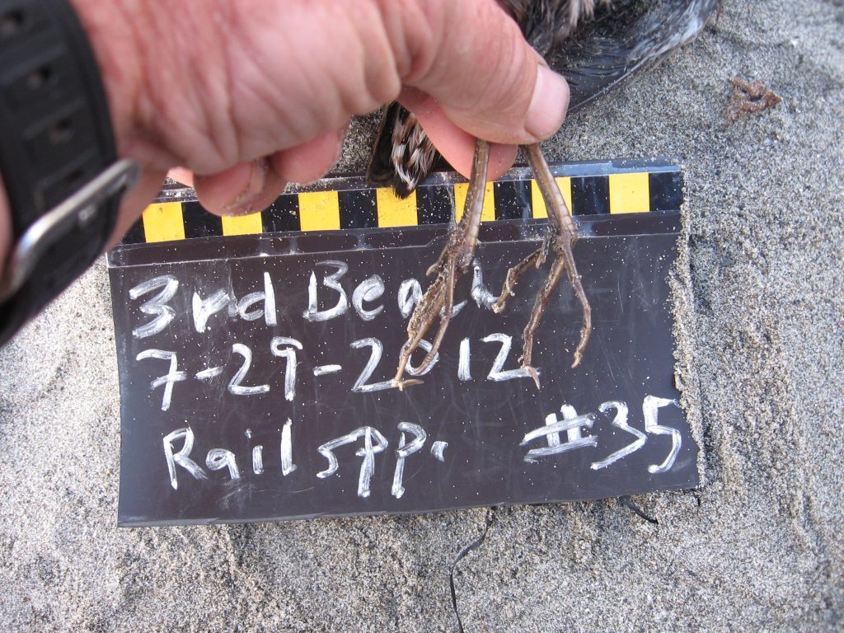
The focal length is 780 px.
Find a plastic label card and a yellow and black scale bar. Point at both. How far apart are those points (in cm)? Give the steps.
Plastic label card: at (336, 332), depth ≈ 20.0 cm
Yellow and black scale bar: at (419, 206), depth ≈ 19.9 cm
Gap across the image ≈ 3.9 cm
Depth gap = 20.0 − 19.9 = 0.1 cm
Total distance = √(gap across the image² + depth gap²) = √(3.9² + 0.1²) = 3.9 cm
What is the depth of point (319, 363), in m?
0.200
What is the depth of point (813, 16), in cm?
21.7
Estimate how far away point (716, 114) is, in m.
0.208
